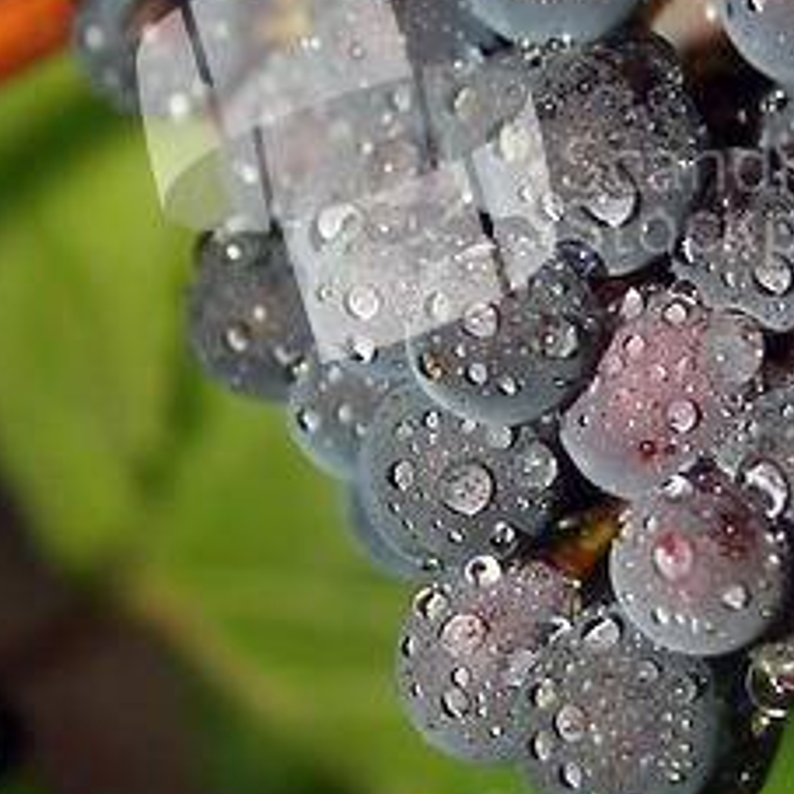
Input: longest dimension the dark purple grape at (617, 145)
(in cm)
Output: I make the dark purple grape at (617, 145) about 1.4 centimetres.
